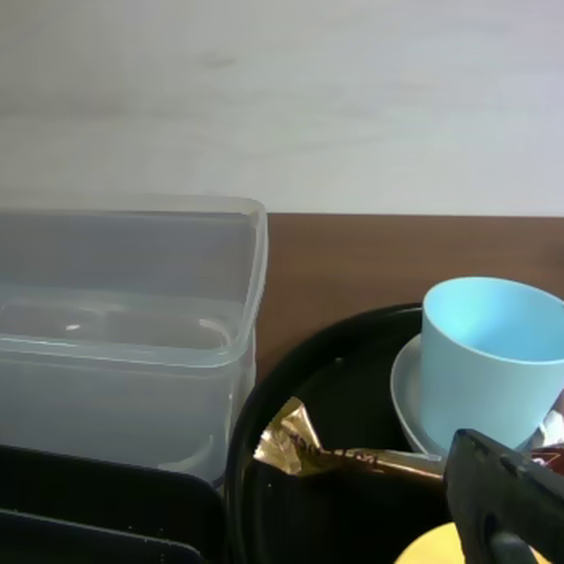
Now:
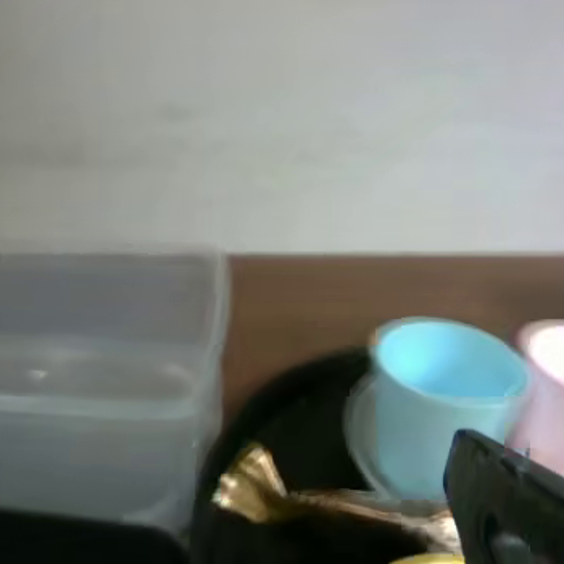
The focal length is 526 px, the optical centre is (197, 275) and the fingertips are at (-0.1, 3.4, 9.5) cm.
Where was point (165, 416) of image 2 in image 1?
[200, 366]
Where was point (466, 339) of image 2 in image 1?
[521, 295]
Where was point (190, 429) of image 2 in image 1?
[226, 380]
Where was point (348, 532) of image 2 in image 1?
[387, 485]
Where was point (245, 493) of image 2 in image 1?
[280, 446]
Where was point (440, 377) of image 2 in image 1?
[492, 334]
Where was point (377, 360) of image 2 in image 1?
[425, 316]
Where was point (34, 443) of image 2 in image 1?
[72, 388]
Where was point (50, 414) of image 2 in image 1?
[89, 359]
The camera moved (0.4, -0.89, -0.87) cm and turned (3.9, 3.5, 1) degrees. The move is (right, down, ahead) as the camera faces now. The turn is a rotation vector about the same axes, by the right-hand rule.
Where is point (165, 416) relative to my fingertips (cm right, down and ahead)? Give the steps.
Match in image 1: (200, 366)
Lens distortion: small, but the shift is too small to rely on once the turn is undone
Depth ≈ 23.6 cm
Right of the camera = (x − centre x) × depth / focal length = (165 − 197) × 23.6 / 526 = -1.4 cm
Down from the camera = (y − centre y) × depth / focal length = (416 − 275) × 23.6 / 526 = 6.3 cm
Offset = (right, down, depth) − fingertips = (-1.4, 6.3, 23.6) − (-0.1, 3.4, 9.5) = (-1.3, 2.9, 14.1) cm
Between the fingers? no
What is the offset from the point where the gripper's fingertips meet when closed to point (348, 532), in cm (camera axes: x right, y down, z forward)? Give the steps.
Match in image 1: (387, 485)
Lens distortion: small
Without the rotation = (387, 485) rotated by (-3.9, -3.5, -1) degrees = (360, 520)
Shift in x = 360 − 348 = 12 px
Pixels from centre = 360 − 197 = 163 px
Depth = (focal length × move right − pixels from centre × move ahead) / shift = (526 × 0.4 − 163 × (-0.87)) / 12 = (210.4 − (-141.81)) / 12 = 352.21 / 12 = 29.4 cm
Right of the camera ≈ 8.5 cm
Down from the camera ≈ 14.5 cm
Offset = (right, down, depth) − fingertips = (8.5, 14.5, 29.4) − (-0.1, 3.4, 9.5) = (8.6, 11.1, 19.9) cm
Between the fingers? no
